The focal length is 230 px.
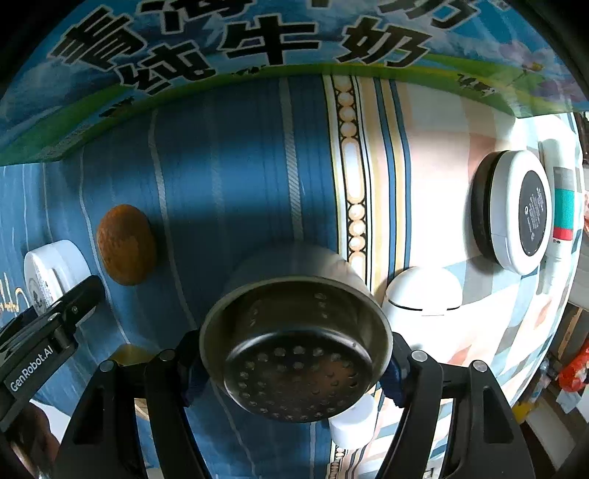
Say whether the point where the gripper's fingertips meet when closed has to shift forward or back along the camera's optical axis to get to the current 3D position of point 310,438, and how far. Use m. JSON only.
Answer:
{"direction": "forward", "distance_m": 0.030}

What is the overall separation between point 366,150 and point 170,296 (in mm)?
128

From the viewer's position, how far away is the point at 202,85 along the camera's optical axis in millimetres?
76

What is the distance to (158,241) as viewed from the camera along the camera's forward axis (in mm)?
105

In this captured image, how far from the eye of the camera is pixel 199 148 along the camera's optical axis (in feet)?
0.304

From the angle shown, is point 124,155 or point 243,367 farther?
point 124,155

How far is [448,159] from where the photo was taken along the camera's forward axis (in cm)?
9.1

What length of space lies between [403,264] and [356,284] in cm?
4.9

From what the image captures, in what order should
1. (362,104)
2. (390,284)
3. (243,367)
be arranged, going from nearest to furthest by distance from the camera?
1. (243,367)
2. (362,104)
3. (390,284)

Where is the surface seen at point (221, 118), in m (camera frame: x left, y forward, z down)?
(0.033, 0.089, -0.061)

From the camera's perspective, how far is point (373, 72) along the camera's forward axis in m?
0.076

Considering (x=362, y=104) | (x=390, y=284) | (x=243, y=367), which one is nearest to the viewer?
(x=243, y=367)

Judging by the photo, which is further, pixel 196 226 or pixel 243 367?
pixel 196 226

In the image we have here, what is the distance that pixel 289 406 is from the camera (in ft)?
0.225

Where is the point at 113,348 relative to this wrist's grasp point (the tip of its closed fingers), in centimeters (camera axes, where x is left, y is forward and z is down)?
(14.9, 0.0, 4.4)

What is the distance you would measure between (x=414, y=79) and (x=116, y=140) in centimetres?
16.4

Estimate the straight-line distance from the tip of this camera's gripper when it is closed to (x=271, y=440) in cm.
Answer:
15.2

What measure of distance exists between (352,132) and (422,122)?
1.56 inches

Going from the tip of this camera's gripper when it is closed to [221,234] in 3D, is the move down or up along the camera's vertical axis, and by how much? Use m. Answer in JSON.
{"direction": "up", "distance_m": 0.044}

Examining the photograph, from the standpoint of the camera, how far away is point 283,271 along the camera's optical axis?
71 mm

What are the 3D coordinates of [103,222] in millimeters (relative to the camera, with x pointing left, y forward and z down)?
(89, 79, -13)

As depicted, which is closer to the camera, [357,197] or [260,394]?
[260,394]

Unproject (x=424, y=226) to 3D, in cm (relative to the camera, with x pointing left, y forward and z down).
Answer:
(-6.7, 10.1, -1.2)

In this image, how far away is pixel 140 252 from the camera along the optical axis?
0.091 meters

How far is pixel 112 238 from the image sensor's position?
0.080m

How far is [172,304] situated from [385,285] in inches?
4.72

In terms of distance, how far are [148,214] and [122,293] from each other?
6.0 cm
